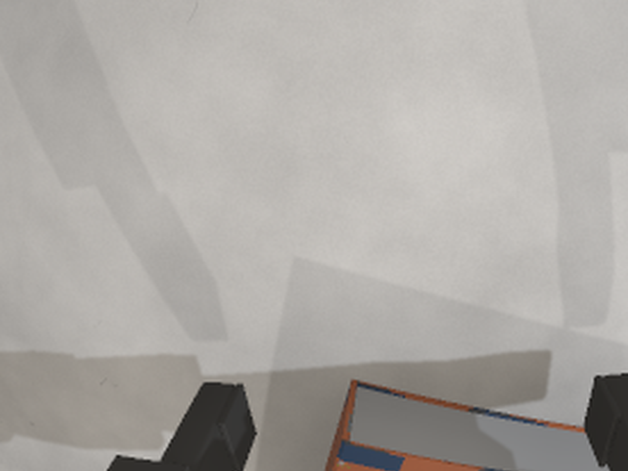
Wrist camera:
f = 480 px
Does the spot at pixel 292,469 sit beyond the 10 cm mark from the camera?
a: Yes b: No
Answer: a
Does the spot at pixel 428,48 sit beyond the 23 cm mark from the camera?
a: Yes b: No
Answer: b
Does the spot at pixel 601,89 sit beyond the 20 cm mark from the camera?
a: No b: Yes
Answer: a
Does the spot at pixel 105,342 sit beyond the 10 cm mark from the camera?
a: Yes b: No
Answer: a
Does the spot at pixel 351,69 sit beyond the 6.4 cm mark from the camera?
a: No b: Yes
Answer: b
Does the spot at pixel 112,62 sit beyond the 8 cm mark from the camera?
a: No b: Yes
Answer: b
